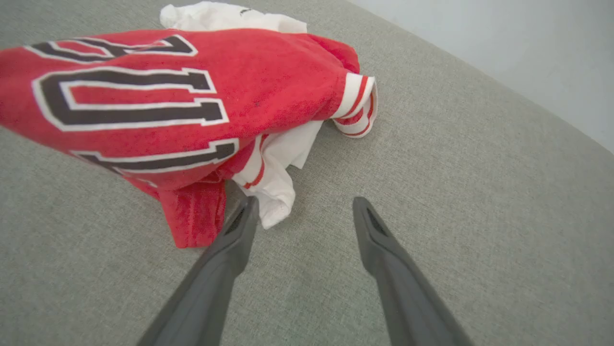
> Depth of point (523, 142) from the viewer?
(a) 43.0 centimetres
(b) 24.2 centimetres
(b)
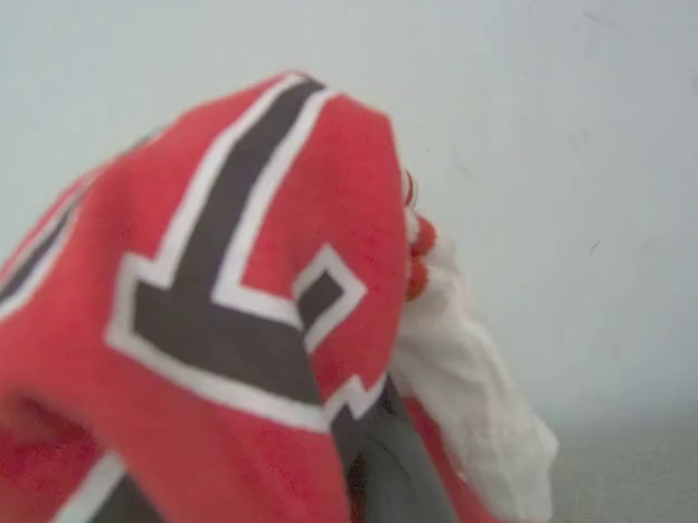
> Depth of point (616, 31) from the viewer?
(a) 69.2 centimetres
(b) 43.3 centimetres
(b)
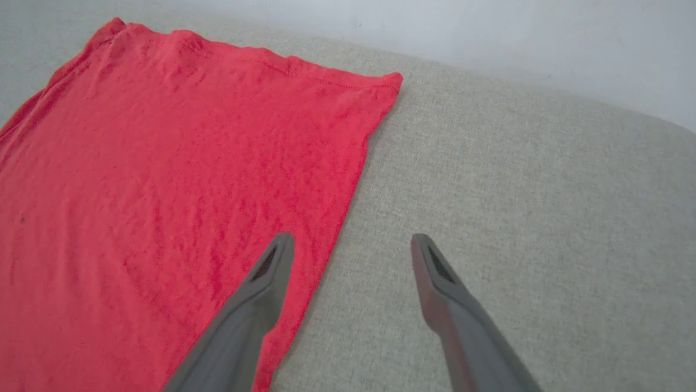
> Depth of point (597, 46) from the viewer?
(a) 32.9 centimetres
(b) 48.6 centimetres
(a)
